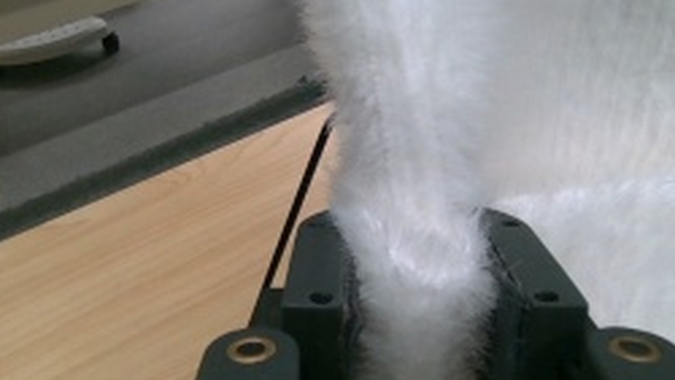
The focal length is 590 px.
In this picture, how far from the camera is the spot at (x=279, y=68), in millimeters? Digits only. 1694
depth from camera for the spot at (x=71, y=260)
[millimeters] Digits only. 406
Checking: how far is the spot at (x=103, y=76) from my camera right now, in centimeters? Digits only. 172.8
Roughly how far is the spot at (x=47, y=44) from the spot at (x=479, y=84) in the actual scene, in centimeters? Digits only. 182.5
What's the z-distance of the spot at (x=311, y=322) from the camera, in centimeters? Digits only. 7.3
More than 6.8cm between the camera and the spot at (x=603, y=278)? Yes.
